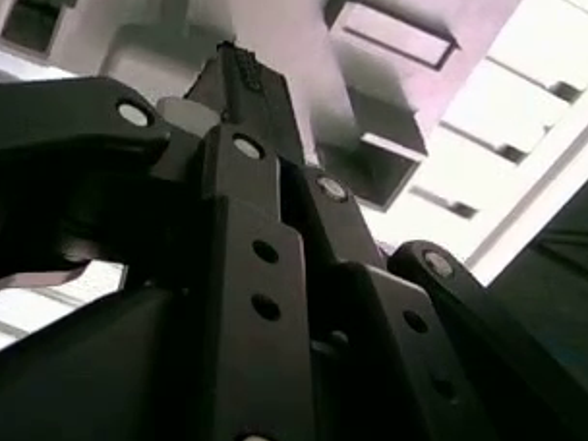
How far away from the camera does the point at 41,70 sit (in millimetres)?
349

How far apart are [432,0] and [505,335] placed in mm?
249

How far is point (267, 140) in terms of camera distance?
0.143 metres

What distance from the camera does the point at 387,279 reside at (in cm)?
10.8

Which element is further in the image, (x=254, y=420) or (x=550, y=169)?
(x=550, y=169)

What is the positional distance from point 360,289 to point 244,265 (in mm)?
19

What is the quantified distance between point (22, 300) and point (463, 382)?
38.9 centimetres

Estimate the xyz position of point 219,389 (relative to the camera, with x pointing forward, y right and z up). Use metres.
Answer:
(0.073, -0.007, -0.016)

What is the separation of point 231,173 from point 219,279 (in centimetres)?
3.1

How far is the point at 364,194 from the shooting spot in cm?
35.9

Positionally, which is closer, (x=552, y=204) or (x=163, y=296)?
(x=163, y=296)

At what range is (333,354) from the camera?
0.332 feet

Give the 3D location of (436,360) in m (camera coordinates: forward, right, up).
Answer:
(0.096, 0.016, -0.016)

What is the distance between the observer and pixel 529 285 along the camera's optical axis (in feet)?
5.093

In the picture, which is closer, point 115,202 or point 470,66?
point 115,202

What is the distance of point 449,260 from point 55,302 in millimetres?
354

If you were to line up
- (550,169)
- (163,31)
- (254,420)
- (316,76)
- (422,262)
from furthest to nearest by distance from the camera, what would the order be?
1. (550,169)
2. (316,76)
3. (163,31)
4. (422,262)
5. (254,420)

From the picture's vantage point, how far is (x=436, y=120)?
379 mm

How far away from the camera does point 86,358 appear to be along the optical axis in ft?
0.252

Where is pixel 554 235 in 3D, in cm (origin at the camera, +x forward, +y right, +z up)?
(140.6, 44.4, -2.1)

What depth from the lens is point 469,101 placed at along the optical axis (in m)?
0.381

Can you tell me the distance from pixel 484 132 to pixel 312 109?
0.292 feet

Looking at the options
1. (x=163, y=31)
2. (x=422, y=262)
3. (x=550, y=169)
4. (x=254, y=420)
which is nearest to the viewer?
(x=254, y=420)
